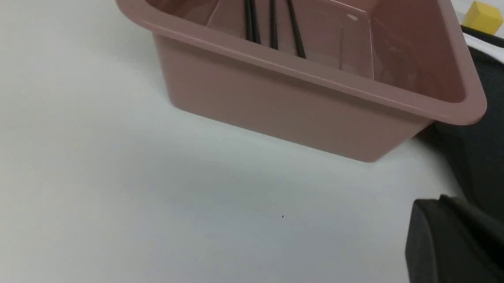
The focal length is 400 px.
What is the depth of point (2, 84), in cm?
25.3
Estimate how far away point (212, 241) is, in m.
0.223
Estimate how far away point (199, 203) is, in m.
0.237
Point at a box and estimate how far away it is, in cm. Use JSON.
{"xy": [287, 111], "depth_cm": 25.5}
